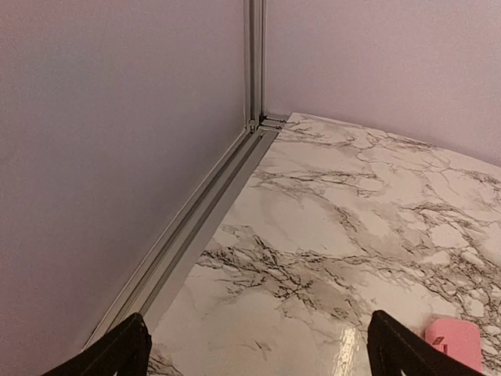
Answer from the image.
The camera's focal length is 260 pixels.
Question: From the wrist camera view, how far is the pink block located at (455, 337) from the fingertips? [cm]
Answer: Roughly 19.5 cm.

